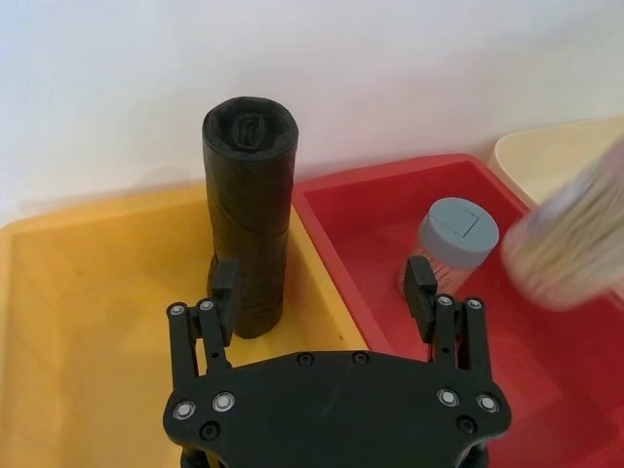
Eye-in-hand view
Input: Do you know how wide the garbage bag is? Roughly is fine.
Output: Around 41 mm
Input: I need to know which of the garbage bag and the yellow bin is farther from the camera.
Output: The yellow bin
